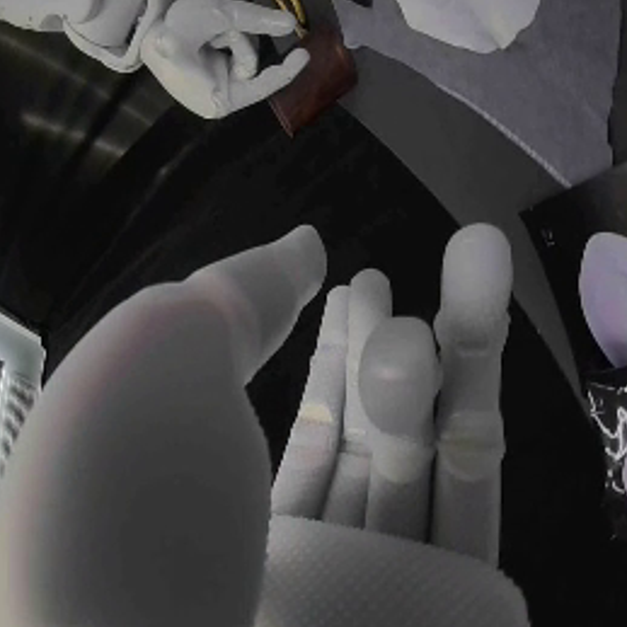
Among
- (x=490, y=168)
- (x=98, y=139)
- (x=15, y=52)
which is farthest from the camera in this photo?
(x=98, y=139)

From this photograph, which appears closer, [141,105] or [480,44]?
[480,44]

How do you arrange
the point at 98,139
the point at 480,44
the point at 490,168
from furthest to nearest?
the point at 98,139 > the point at 490,168 > the point at 480,44

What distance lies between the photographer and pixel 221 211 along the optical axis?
1.037m

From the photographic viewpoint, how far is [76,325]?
3.912ft

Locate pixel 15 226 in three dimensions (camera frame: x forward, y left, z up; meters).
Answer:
(1.009, 1.241, 0.350)

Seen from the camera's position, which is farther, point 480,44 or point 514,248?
point 514,248

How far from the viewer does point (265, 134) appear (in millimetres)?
1090

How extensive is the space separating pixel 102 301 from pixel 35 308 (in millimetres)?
548

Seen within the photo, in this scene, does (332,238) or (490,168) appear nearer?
(490,168)

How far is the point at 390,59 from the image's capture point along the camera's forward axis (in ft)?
1.009

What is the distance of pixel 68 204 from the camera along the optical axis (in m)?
1.091

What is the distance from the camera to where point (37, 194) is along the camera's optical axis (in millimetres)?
997

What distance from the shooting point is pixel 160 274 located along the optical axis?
1.046 metres

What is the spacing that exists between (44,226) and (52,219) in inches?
1.87

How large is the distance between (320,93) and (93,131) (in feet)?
3.464

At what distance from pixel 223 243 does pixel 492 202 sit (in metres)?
0.839

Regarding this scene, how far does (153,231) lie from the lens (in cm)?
114.6

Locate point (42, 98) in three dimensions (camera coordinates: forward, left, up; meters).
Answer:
(0.809, 0.900, 0.654)

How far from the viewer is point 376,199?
86.0cm

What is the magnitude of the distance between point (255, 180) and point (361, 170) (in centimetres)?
34.6

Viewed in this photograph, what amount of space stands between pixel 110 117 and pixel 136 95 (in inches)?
4.74

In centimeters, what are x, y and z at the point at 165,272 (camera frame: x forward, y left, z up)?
(104.2, 49.7, 12.2)
